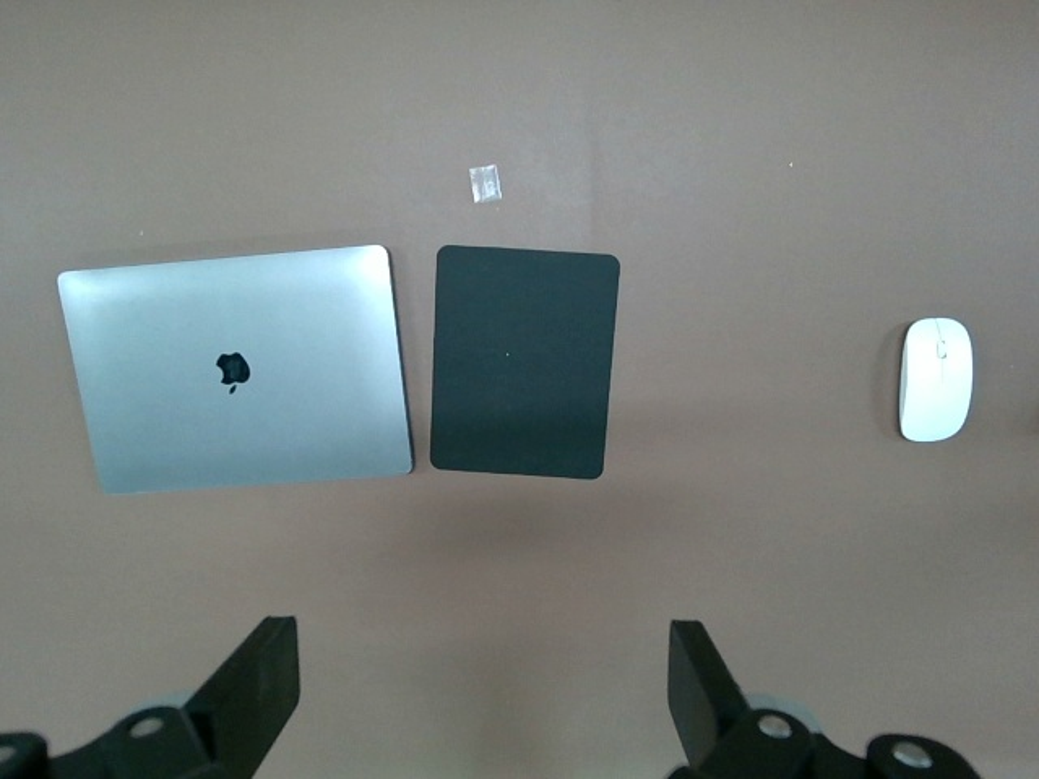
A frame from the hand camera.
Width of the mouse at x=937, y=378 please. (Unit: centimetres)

I'd estimate 6.4 cm.

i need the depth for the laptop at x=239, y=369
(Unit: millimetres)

It's 576 mm away.

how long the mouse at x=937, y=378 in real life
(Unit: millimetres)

Roughly 111 mm.

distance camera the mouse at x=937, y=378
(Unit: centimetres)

Roughly 55.1 cm.

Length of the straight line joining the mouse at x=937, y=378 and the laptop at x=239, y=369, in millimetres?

I'd say 627 mm.

